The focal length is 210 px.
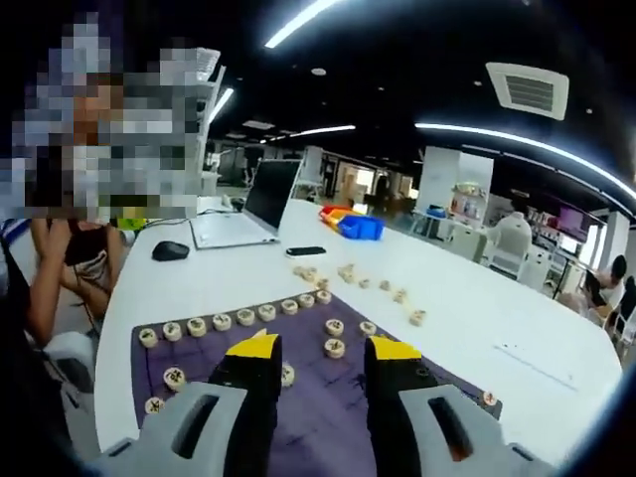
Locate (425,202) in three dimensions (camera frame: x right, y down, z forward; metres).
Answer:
(2.593, -0.949, 4.759)

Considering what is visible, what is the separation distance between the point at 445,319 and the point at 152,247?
2.389 feet

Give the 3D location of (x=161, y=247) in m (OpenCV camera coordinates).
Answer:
(-0.377, 0.019, 0.384)

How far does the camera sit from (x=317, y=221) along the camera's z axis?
1049mm

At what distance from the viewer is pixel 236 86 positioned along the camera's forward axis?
299.4 centimetres

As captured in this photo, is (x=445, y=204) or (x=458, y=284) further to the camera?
(x=445, y=204)

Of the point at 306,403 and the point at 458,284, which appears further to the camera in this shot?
the point at 458,284

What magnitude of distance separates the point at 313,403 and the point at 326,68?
3373 mm

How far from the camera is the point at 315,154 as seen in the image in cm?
531.6

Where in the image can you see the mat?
(318, 422)

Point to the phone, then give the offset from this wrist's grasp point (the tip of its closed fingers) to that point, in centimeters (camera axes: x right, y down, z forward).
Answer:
(305, 250), offset (-5.8, -2.5, 44.4)

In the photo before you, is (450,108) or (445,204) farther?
(445,204)

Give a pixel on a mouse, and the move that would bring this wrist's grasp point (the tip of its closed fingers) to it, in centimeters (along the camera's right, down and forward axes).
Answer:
[170, 250], offset (-36.5, -3.0, 26.6)

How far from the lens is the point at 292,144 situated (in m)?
5.323

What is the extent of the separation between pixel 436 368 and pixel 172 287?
0.460 m

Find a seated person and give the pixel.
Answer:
(70, 263)

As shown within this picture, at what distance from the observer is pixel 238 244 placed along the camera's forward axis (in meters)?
0.553

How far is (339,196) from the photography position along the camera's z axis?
5.462 metres

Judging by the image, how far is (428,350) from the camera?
26.7 cm

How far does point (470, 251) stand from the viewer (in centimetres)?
237.0

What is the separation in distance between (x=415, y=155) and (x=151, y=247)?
19.655ft
